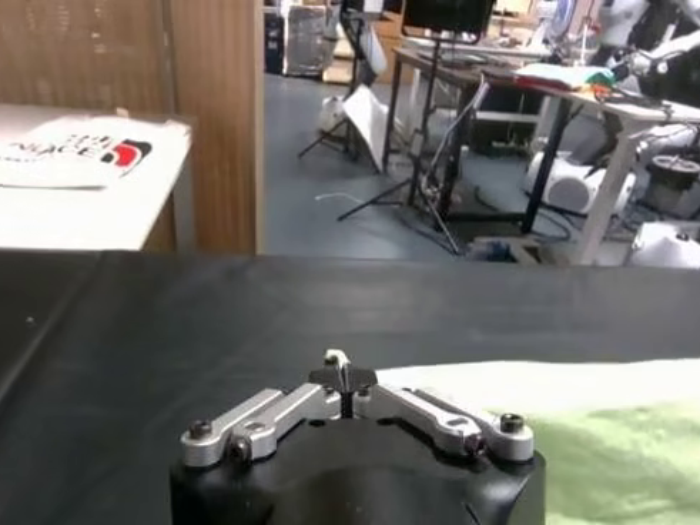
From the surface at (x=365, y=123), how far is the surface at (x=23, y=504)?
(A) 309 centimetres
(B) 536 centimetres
A
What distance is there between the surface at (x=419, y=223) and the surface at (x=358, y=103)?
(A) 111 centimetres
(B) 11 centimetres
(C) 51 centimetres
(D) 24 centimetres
A
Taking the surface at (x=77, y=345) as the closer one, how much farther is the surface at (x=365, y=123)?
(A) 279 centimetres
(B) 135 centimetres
A
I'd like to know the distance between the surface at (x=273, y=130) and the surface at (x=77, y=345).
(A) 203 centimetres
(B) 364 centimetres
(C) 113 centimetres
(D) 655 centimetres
B
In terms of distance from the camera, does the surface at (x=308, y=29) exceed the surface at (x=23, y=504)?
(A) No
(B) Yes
B
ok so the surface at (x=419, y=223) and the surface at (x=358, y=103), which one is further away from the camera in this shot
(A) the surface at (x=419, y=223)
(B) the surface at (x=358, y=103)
B
